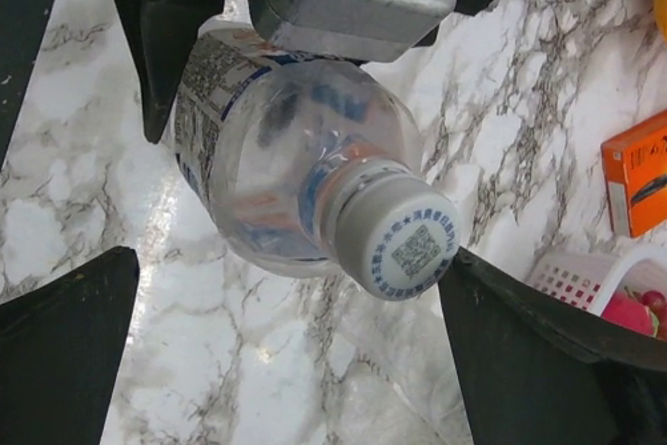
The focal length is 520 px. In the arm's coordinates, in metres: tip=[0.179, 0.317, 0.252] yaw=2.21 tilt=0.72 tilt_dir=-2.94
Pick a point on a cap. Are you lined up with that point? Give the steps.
Cap: at (396, 239)
Spot straight below the gripper: (281, 254)
Error right in the image ≈ 0.016 m
Error up in the image ≈ 0.014 m
Image right, in the arm's axes = (cos(yaw), sin(yaw)) = (cos(2.21), sin(2.21)) = (-0.597, 0.803)
Image up, in the arm's axes = (-sin(yaw), cos(yaw)) = (-0.803, -0.597)
Move = error right * image right + error up * image up = 0.016 * (-0.597, 0.803) + 0.014 * (-0.803, -0.597) = (-0.021, 0.004) m
Goal = tip + move = (0.179, 0.317) + (-0.021, 0.004) = (0.158, 0.321) m
Distance to move = sqrt((-0.021)^2 + 0.004^2) = 0.021 m
Lined up (within 0.02 m)? 0.021 >= 0.02, so no
